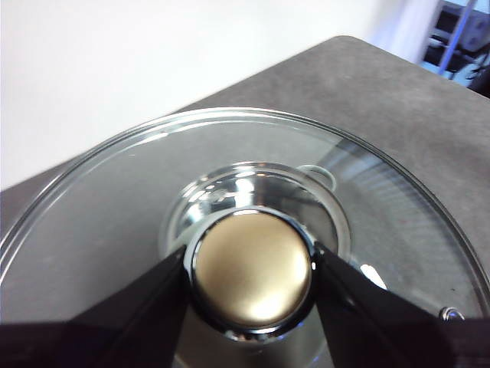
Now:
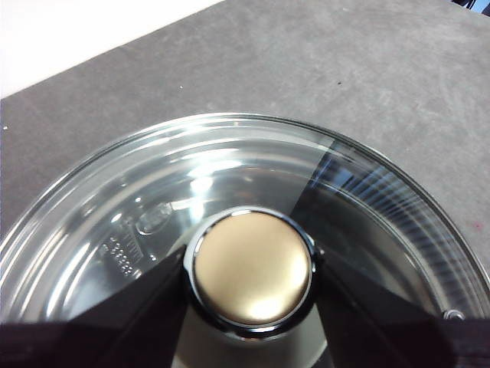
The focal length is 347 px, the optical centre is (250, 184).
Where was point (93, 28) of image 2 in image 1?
[180, 93]
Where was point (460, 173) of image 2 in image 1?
hidden
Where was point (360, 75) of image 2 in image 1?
[349, 124]
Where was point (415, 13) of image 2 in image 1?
[398, 79]
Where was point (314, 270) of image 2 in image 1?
moved
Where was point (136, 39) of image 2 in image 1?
[204, 98]
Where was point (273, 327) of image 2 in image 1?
moved
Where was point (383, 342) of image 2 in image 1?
on the gripper
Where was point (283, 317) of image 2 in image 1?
moved
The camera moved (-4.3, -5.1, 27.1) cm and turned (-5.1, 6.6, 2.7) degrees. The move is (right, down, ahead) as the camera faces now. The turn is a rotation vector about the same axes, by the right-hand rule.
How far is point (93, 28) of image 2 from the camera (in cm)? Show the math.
Match in image 1: (180, 93)
Lens distortion: small
Without the rotation = (180, 93) rotated by (5.1, -6.6, -2.7) degrees = (129, 60)
Shift in x = 129 − 93 = 36 px
Pixels from centre = 129 − 250 = -121 px
Depth = (focal length × move right − pixels from centre × move ahead) ÷ shift = (347 × (-4.3) − (-121) × 27.1) ÷ 36 = (-1492.1 − (-3279.1)) ÷ 36 = 1787 ÷ 36 = 49.6 cm
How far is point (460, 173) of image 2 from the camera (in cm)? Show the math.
Match in image 1: hidden, so can't triangulate
Estimated depth ≈ 42.0 cm
